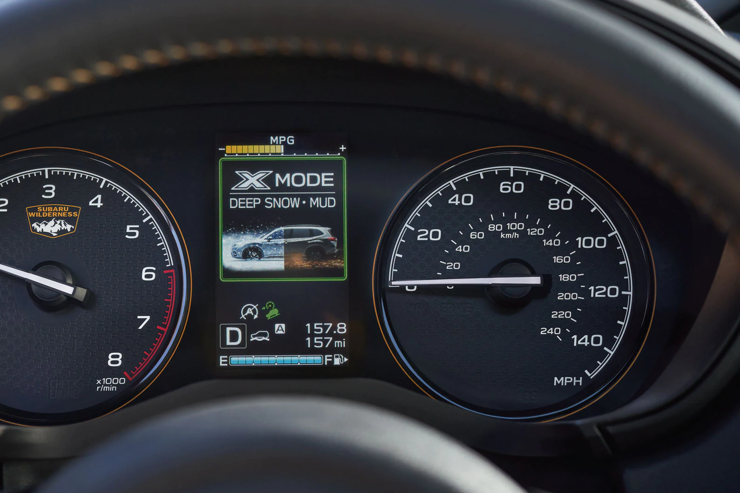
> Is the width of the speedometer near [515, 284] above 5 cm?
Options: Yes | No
Yes
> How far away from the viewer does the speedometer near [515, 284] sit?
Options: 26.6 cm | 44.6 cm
44.6 cm
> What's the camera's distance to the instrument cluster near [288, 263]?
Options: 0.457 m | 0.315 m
0.457 m
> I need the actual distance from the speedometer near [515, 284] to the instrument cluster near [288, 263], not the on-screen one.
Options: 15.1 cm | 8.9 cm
8.9 cm
